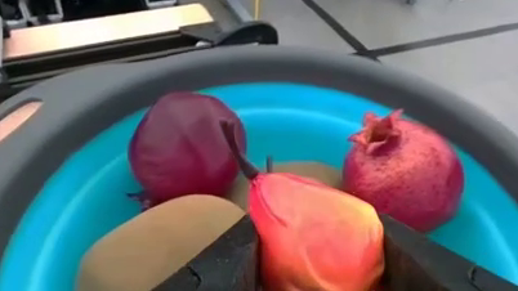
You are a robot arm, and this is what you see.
### which one closer to gripper, the pomegranate-like red ball at pixel (401,169) or the red-orange oblong fruit at pixel (315,241)? Tell me briefly.
the red-orange oblong fruit

### Does the dark red ball at pixel (181,146) appear on the right-hand side relative to the gripper? Yes or no?
no

### Before grasping the olive-brown kiwi at pixel (150,259), should you move the gripper right? Yes or no?
no

### If the hand keeps moving straight where it points, how far until the fingertips are level with the olive-brown kiwi at pixel (150,259) (mm)? Tell me briefly.
Close to 11 mm.

